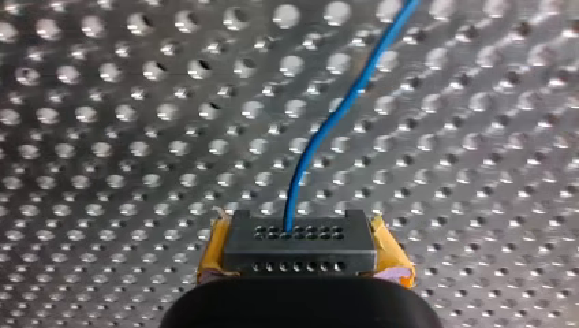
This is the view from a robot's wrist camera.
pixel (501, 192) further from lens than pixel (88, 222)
No
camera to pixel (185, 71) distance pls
7 in
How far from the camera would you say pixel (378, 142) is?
8 in
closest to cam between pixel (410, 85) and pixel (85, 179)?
Pixel (410, 85)
